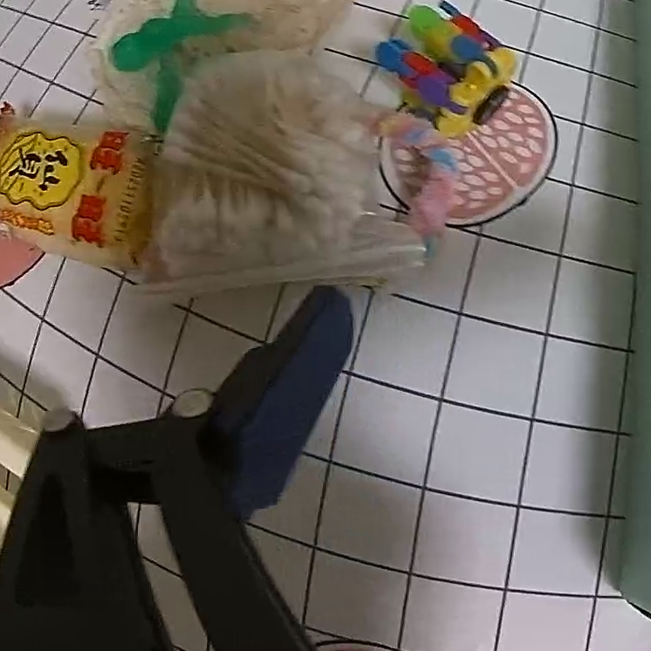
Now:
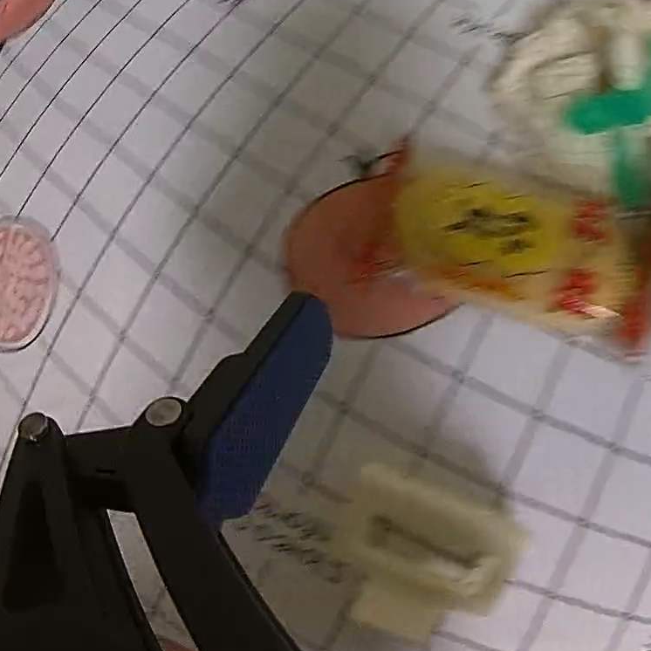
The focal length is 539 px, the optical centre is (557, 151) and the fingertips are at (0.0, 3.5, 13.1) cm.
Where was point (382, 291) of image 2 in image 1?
out of view
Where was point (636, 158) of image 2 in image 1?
[178, 84]
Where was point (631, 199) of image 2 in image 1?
[161, 125]
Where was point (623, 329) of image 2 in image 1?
[137, 254]
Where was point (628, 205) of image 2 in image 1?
[154, 130]
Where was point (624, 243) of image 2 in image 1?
[132, 166]
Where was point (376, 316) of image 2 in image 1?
out of view
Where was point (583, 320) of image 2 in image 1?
[101, 249]
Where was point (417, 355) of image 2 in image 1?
[21, 301]
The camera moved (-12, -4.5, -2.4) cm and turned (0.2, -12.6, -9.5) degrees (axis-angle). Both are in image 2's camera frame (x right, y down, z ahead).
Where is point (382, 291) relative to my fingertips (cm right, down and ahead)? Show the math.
In image 1: out of view, so can't triangulate
Depth ≈ 18.2 cm
Right of the camera ≈ -6.3 cm
Down from the camera ≈ 5.0 cm
From the fingertips = (right, down, depth) − fingertips = (-6.3, 5.0, 18.2) − (0.0, 3.5, 13.1) = (-6.3, 1.5, 5.1) cm
Is that point where the fingertips would close? no
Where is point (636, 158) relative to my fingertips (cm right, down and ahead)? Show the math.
In image 1: (178, 84)
Lens distortion: too large to triangulate
Depth ≈ 19.6 cm
Right of the camera = (x − centre x) × depth ÷ focal length = (636 − 557) × 19.6 ÷ 539 = 2.9 cm
Down from the camera = (y − centre y) × depth ÷ focal length = (158 − 151) × 19.6 ÷ 539 = 0.3 cm
From the fingertips = (right, down, depth) − fingertips = (2.9, 0.3, 19.6) − (0.0, 3.5, 13.1) = (2.9, -3.2, 6.5) cm
Is that point where the fingertips would close? no
